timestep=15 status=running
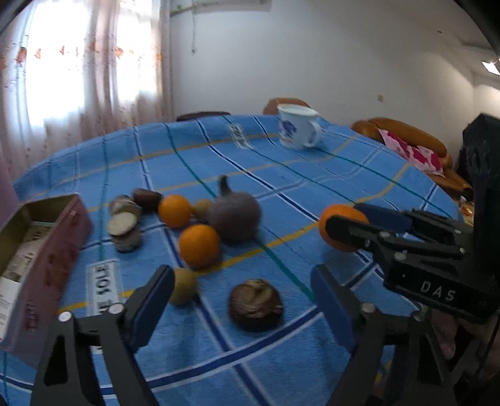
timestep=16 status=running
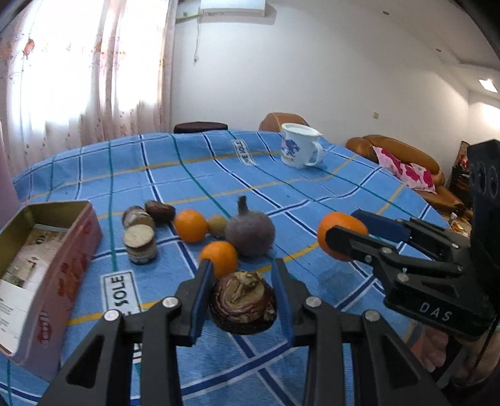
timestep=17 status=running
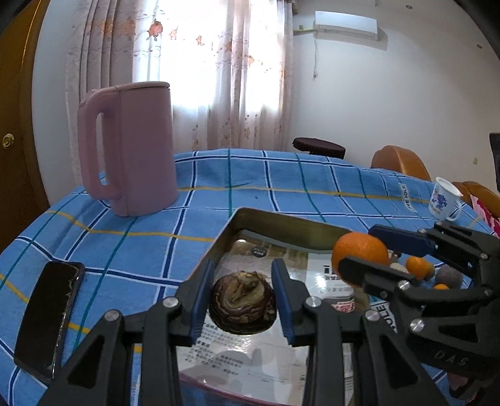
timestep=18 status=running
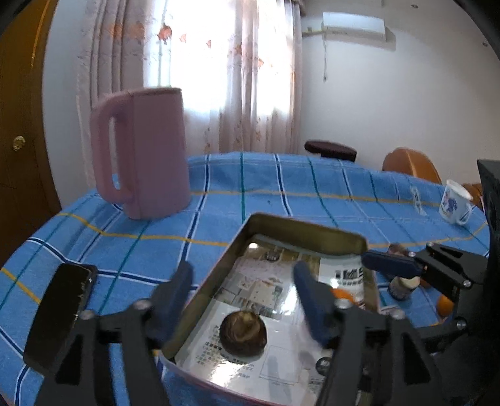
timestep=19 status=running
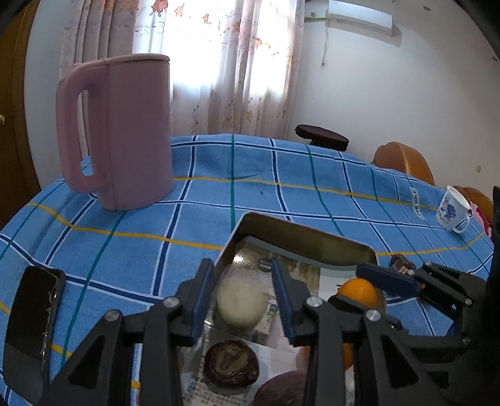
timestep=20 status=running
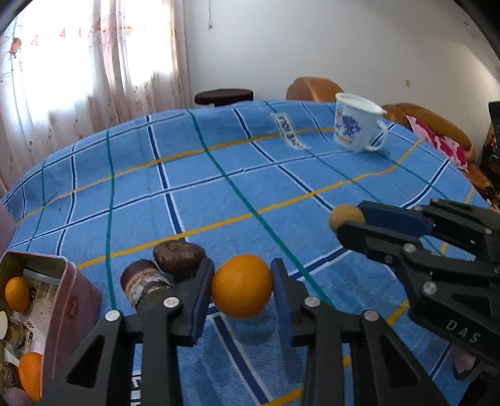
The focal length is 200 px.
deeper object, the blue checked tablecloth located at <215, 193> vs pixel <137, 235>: blue checked tablecloth located at <215, 193>
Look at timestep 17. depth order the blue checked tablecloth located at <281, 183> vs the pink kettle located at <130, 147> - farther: blue checked tablecloth
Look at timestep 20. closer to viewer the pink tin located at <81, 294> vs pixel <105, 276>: pink tin located at <81, 294>
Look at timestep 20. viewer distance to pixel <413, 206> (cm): 21.8
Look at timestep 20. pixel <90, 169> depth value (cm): 24.8
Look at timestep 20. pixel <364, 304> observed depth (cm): 12.5
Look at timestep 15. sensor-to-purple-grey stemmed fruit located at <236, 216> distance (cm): 17.3
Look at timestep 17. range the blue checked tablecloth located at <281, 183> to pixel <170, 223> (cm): 23.6
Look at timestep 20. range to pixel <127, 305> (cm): 12.1
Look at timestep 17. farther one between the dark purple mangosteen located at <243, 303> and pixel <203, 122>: pixel <203, 122>
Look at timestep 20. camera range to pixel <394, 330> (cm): 10.2
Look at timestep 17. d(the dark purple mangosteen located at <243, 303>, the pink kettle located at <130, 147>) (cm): 27.1
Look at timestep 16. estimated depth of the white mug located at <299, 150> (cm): 46.6
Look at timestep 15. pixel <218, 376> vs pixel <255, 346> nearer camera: pixel <218, 376>
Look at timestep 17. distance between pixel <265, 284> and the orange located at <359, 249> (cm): 7.0
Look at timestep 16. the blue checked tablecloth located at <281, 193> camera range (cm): 33.7
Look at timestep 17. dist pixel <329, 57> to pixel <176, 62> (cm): 207.8
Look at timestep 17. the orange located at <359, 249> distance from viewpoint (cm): 11.9
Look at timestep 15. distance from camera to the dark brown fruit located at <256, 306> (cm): 11.5
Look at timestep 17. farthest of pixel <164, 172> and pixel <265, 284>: pixel <164, 172>
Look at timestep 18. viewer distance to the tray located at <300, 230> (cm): 24.2
